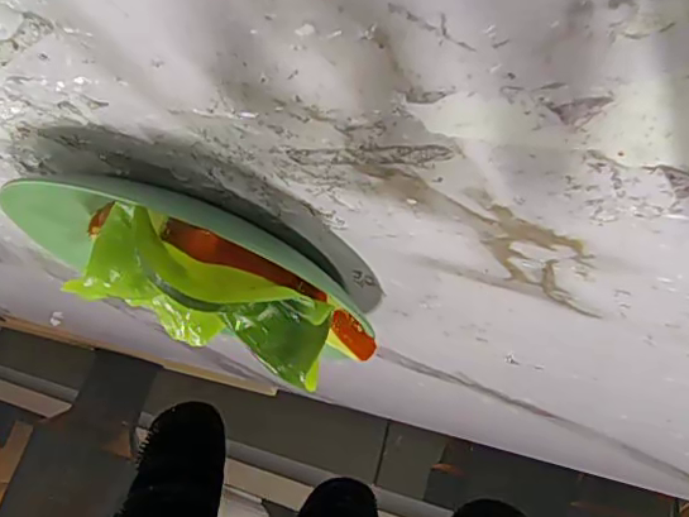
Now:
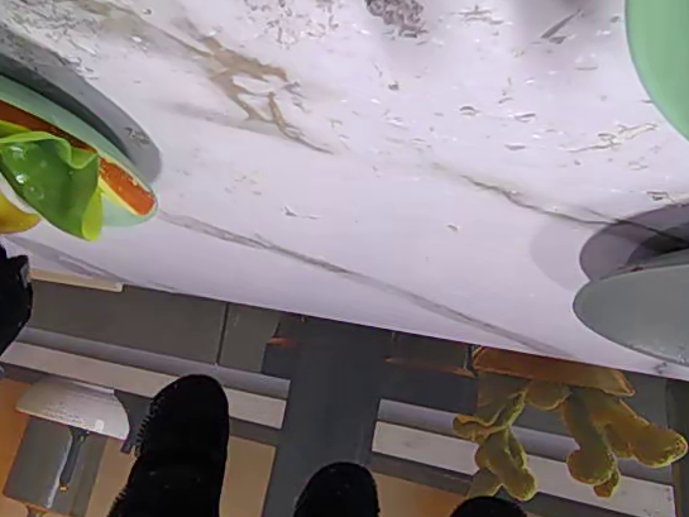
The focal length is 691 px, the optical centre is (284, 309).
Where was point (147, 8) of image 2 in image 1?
[439, 176]
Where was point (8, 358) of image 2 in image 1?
hidden
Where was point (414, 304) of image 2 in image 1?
[623, 454]
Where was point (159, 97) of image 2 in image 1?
[410, 251]
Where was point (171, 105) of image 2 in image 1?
[420, 258]
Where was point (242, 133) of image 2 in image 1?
[493, 289]
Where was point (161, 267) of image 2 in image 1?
[329, 382]
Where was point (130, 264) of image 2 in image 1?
hidden
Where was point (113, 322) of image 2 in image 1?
[266, 428]
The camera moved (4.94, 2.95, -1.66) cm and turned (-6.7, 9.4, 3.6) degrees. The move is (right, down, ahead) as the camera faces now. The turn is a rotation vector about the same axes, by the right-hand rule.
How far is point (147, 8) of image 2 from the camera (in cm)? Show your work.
Match in image 1: (439, 176)
Lens distortion: small
Corrected for the turn = (439, 176) rotated by (6.7, -9.4, -3.6) degrees = (315, 88)
Shift in x = 315 − 147 = 168 px
Pixels from centre = 315 − 284 = 31 px
Depth = (focal length × move right − pixels from centre × move ahead) ÷ shift = (691 × 4.94 − 31 × (-1.66)) ÷ 168 = (3413.54 − (-51.46)) ÷ 168 = 3465 ÷ 168 = 20.6 cm
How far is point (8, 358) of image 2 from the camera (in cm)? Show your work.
Match in image 1: hidden, so can't triangulate
Depth ≈ 77.5 cm
